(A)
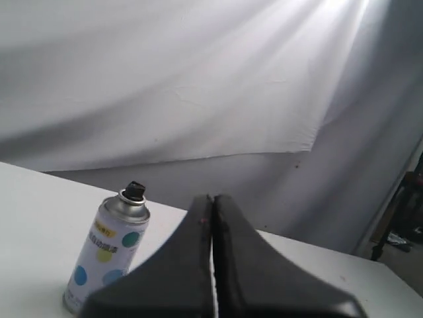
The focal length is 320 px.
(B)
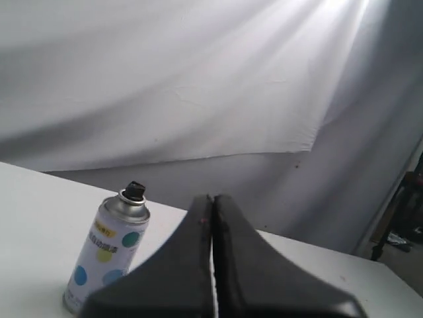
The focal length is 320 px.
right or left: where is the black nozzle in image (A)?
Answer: left
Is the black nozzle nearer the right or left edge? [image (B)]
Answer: left
